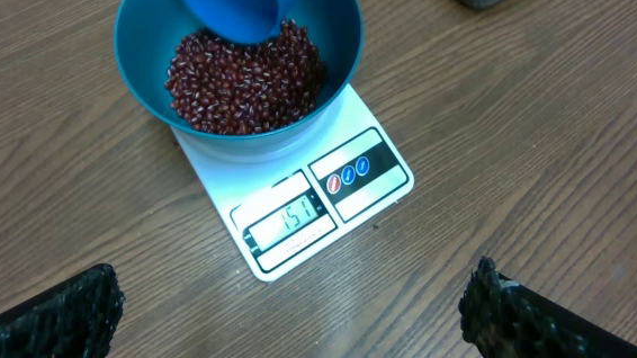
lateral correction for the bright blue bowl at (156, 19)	Left
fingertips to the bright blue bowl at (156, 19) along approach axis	22.5 centimetres
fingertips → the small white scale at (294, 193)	19.8 centimetres
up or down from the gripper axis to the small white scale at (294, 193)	Down
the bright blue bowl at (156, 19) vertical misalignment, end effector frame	Up 4.4 centimetres
